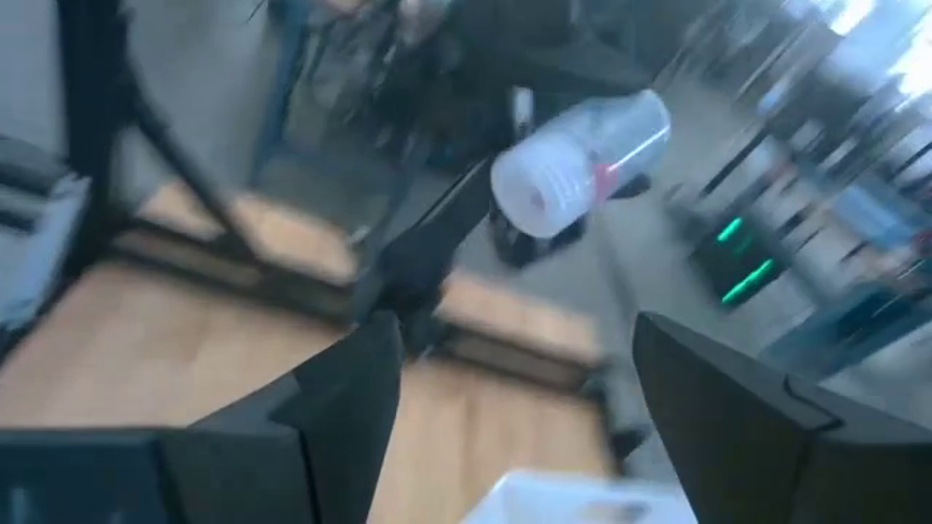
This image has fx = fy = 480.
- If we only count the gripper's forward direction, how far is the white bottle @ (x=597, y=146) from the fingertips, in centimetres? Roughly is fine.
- Roughly 10 centimetres ahead of the tips.
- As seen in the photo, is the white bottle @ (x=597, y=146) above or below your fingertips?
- The white bottle @ (x=597, y=146) appears above the fingertips in the photo.
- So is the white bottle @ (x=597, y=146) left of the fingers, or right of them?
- That's right.
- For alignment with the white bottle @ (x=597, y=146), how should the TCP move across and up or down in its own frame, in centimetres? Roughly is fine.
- Go 4 centimetres to the right and 3 centimetres up.
